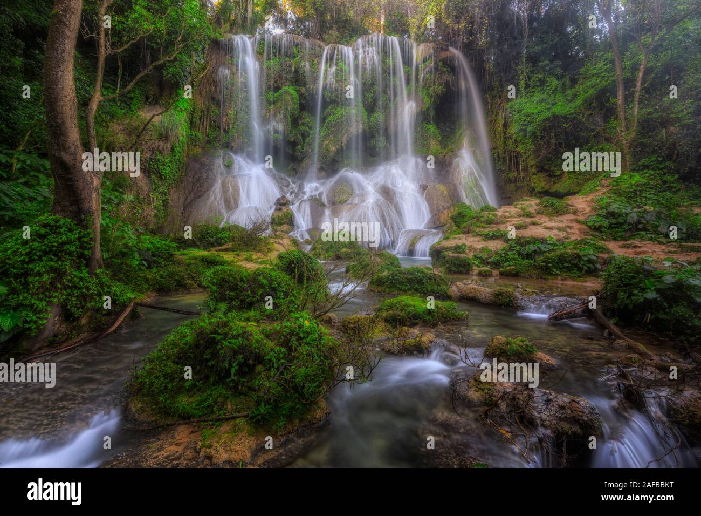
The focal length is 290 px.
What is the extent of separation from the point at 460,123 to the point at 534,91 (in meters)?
5.38

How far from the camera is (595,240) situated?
10.7m

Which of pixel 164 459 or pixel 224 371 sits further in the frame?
pixel 224 371

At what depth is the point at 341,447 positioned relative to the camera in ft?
9.33

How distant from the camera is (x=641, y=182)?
1292 centimetres

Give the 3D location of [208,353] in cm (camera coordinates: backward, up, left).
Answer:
(-312, -103, 153)

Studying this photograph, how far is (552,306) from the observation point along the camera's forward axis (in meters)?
6.81

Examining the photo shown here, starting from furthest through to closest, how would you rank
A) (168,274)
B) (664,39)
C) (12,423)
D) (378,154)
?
(378,154) → (664,39) → (168,274) → (12,423)

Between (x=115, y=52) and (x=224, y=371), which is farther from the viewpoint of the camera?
(x=115, y=52)

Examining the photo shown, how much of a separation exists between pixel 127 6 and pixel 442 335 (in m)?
19.6

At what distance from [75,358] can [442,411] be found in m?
5.22

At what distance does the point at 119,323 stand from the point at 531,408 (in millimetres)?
6508

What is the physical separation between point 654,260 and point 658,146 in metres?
10.4

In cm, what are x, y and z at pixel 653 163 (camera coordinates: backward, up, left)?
(-1374, 451, -1443)

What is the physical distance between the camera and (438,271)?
27.4ft

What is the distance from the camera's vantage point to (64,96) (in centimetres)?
429

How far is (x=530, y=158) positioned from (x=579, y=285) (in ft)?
43.6

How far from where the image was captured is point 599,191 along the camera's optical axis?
1411 centimetres

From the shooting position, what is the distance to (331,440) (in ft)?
9.48

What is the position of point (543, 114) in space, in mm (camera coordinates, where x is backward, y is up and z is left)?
(-17891, 8917, -11962)

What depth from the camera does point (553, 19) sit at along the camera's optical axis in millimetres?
19859

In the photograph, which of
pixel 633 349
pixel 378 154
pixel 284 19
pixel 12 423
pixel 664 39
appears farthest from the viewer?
pixel 284 19

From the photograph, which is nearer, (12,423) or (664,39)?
(12,423)
